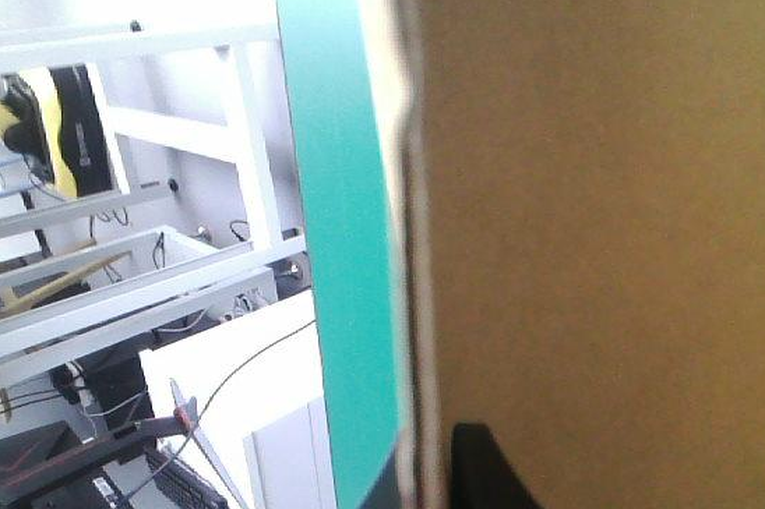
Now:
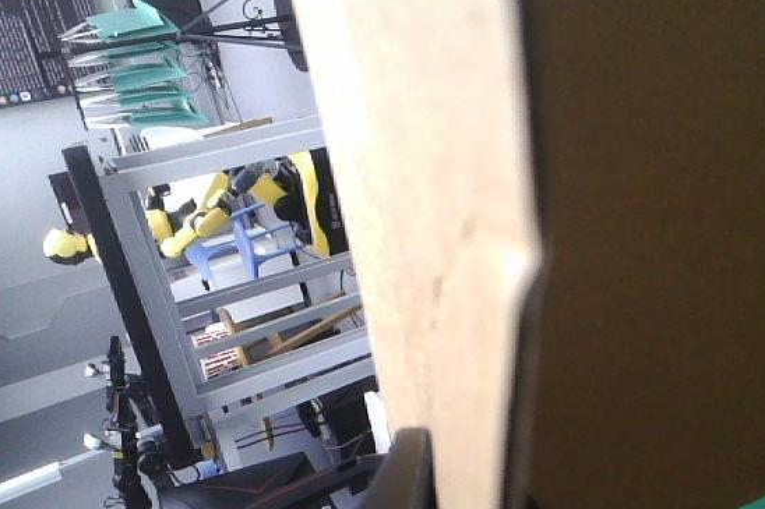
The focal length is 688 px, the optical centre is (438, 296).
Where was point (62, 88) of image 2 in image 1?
out of view
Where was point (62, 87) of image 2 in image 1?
out of view
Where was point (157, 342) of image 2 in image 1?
out of view
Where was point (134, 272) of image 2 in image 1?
out of view
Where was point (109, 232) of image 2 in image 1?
out of view
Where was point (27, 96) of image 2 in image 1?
out of view
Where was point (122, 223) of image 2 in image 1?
out of view
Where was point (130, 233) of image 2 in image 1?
out of view
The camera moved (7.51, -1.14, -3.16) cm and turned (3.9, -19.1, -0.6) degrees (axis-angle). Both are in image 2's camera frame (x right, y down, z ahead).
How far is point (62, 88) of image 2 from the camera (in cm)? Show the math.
Same point in image 1: out of view, so can't triangulate
Depth ≈ 270.0 cm
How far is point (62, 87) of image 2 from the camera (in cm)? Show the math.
Same point in image 1: out of view, so can't triangulate
Depth ≈ 270.0 cm
